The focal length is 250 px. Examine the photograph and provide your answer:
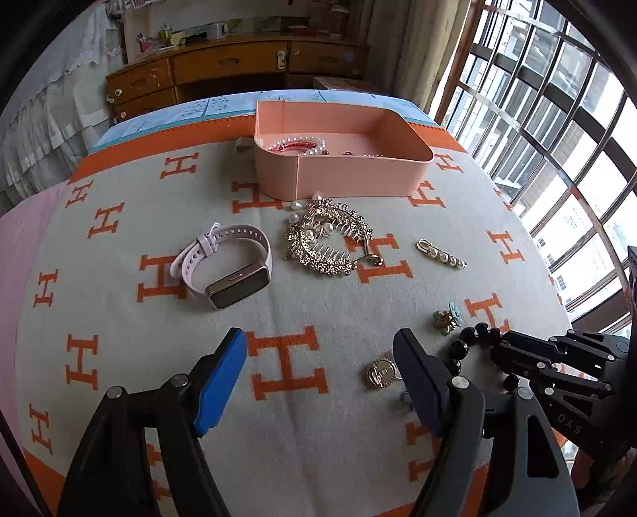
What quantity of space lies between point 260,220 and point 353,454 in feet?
0.617

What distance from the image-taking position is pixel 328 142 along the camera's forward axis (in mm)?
271

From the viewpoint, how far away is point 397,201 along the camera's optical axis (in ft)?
0.755

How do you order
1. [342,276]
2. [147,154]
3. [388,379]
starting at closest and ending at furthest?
[388,379]
[342,276]
[147,154]

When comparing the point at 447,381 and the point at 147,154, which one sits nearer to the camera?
the point at 447,381

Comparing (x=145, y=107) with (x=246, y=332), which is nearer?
(x=246, y=332)

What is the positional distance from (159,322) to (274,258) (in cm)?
9.9

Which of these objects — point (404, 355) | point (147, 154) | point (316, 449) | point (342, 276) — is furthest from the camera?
point (147, 154)

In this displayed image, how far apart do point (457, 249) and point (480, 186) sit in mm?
152

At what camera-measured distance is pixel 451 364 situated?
141 mm

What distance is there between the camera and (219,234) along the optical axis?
0.177 metres

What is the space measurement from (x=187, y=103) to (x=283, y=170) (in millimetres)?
360

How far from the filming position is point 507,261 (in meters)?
0.210

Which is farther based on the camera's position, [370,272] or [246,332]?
[370,272]

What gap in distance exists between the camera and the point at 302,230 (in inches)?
7.52

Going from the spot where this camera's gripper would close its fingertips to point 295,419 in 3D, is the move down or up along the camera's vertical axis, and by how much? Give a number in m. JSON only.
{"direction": "down", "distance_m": 0.055}

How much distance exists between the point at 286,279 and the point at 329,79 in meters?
0.915

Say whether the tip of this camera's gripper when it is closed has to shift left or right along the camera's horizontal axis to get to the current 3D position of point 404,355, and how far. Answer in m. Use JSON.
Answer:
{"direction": "right", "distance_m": 0.038}

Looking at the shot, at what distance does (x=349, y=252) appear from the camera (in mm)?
191

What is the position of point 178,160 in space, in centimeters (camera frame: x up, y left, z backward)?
(13.0, 16.6, -23.8)

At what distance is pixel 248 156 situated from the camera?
0.246m

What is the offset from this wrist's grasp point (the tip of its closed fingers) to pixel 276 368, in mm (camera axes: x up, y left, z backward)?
(-26, 25, -11)

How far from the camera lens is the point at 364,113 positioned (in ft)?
0.863

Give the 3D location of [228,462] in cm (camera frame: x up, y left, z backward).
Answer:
(-11.7, 5.3, -10.6)

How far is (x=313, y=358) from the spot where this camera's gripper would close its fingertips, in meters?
0.027

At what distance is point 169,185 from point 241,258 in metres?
0.134

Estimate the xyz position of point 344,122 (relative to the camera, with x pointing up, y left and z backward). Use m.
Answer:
(0.188, -0.035, -0.272)
